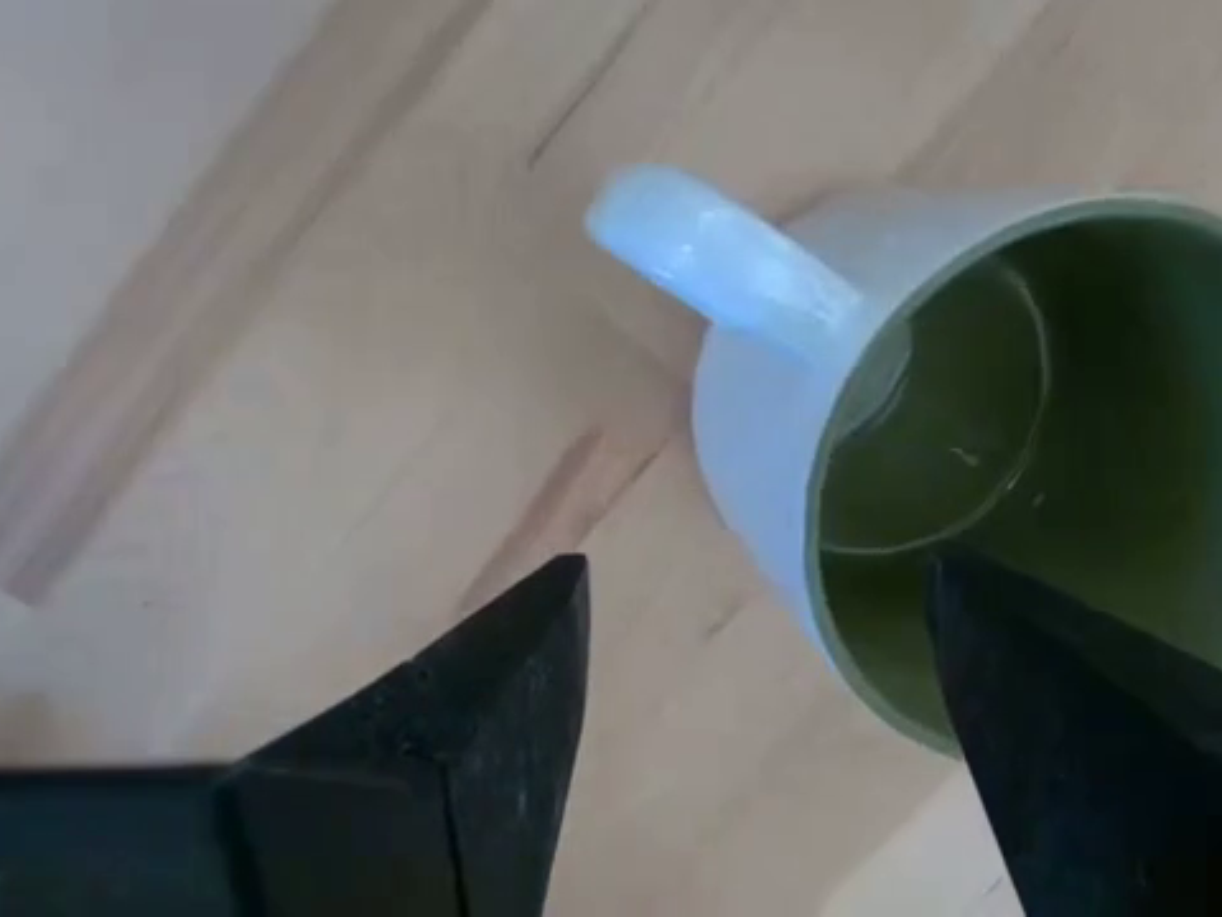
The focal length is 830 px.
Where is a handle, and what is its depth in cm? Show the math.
Pixel: (691, 240)
Opposite edges: (698, 309), (758, 217)
Size in the image = sqrt((758 - 698)^2 + (309 - 217)^2) = 110 px
True size ≈ 1.6 cm
Distance = focal length * true size / size in the image = 830 * 1.6 / 110 = 12.1 cm
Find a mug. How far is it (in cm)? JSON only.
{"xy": [1019, 373], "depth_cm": 21.0}
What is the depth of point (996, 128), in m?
0.201
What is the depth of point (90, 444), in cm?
18.9
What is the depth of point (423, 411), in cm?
19.9
